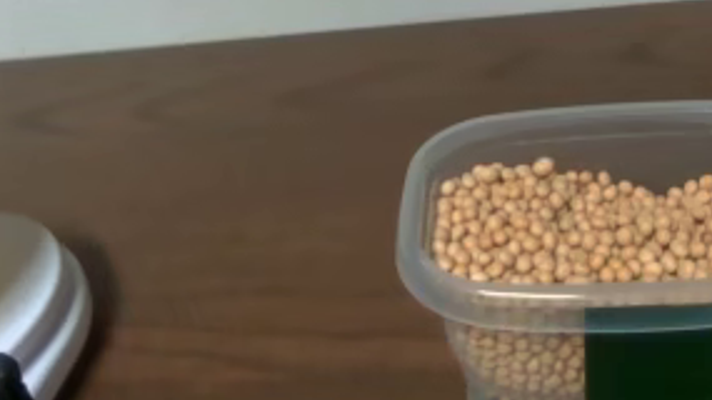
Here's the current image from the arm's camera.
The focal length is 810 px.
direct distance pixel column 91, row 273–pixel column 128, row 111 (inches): 6.9
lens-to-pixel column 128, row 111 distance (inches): 22.2
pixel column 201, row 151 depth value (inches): 19.8
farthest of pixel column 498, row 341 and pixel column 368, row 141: pixel column 368, row 141
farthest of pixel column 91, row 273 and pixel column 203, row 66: pixel column 203, row 66
